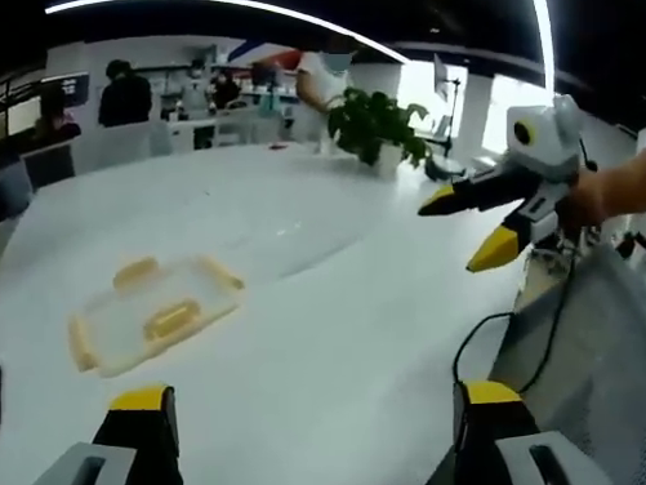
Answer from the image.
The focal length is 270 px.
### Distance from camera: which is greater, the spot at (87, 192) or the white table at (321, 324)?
the spot at (87, 192)

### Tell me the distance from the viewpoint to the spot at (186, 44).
345.4 cm

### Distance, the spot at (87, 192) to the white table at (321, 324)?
73.6 cm

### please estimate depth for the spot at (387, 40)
447.3 cm

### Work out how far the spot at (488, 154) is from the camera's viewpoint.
456.1 cm

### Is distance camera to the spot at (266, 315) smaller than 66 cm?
yep

